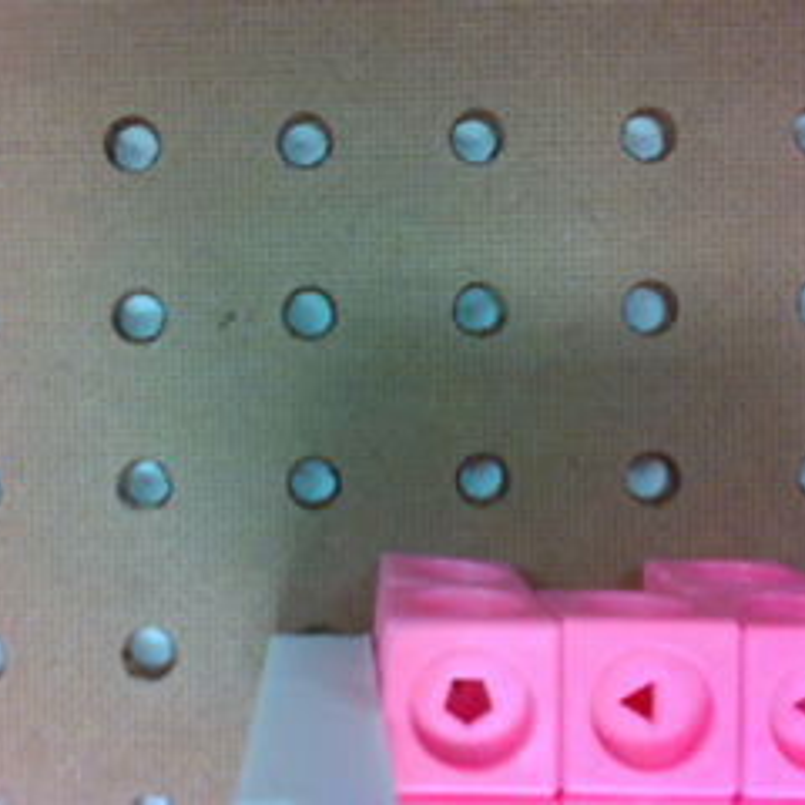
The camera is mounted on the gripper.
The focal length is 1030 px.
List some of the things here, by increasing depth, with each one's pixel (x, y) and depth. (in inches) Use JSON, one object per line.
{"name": "pink plastic cube", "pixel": [467, 672], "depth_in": 4.6}
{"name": "pink plastic cube", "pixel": [649, 702], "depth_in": 4.6}

